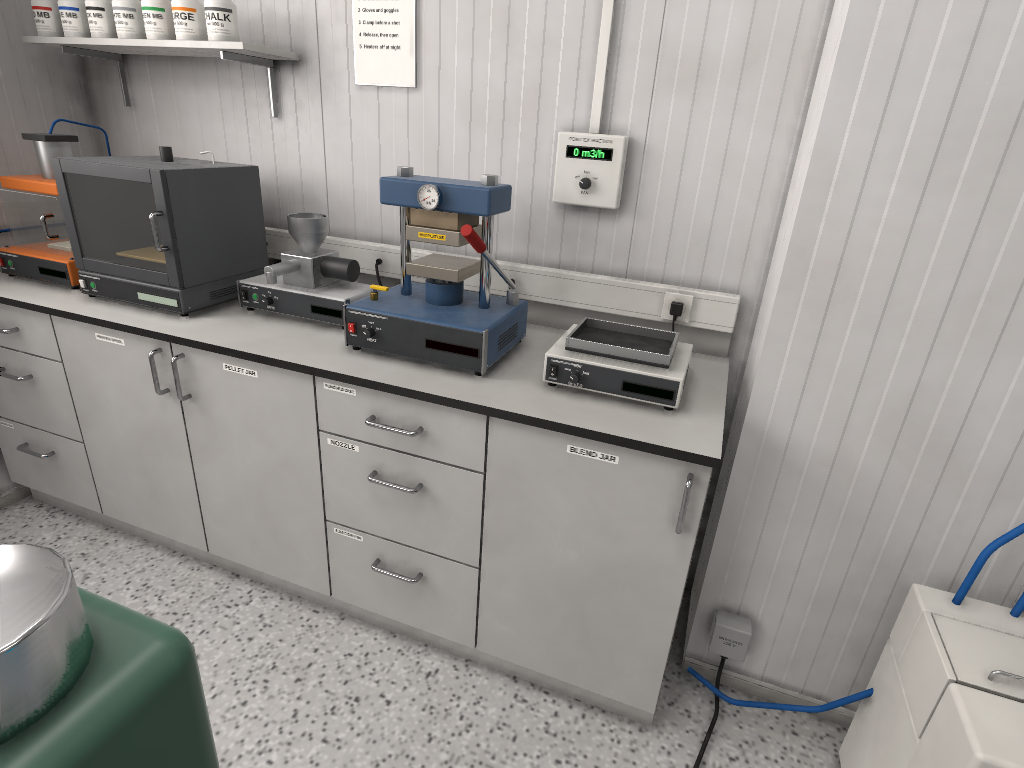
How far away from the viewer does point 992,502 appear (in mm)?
1327

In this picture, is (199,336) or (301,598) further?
(301,598)

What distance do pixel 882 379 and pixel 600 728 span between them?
3.829 feet

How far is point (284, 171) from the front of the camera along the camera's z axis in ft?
6.94

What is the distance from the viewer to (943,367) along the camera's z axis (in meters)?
1.26

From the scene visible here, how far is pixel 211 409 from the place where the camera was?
1.73 meters

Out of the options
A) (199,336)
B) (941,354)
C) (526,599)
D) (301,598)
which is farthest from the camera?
(301,598)

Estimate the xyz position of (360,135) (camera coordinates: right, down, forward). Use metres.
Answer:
(-0.511, -0.838, 1.962)

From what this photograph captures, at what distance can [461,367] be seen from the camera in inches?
59.87

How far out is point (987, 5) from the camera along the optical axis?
3.407 ft

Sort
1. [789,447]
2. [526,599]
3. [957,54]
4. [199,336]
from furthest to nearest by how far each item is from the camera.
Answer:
[199,336]
[526,599]
[789,447]
[957,54]

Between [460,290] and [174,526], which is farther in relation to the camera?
[174,526]

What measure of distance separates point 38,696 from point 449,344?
134.9 centimetres

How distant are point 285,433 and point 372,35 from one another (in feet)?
4.12

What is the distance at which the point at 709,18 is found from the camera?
1.50 metres

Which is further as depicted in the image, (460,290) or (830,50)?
(460,290)

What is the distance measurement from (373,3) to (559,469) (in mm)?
1523

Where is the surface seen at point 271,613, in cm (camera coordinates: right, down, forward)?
(-78.6, 75.0, 190.1)

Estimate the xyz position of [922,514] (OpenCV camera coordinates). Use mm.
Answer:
(980, 311, 1389)

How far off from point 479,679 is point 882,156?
5.484ft

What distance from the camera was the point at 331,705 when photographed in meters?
1.62

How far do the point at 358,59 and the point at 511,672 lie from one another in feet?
6.45

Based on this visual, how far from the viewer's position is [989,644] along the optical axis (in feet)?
3.85
